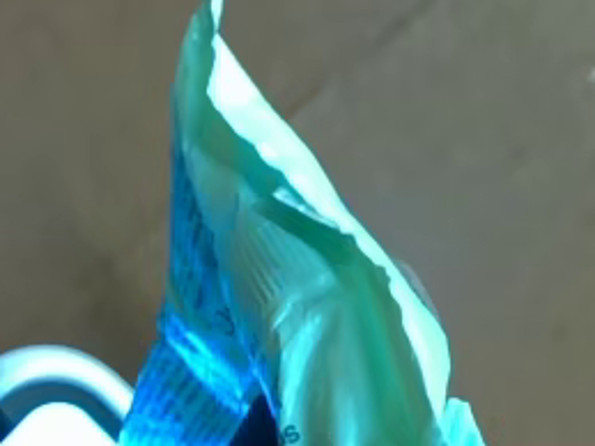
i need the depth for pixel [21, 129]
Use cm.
24.3 cm
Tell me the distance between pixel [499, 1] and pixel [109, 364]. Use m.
0.171 m
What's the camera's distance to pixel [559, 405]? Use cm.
22.0 cm
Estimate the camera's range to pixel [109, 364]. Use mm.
259 mm
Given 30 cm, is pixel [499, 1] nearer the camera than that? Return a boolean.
true
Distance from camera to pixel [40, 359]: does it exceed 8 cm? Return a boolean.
true
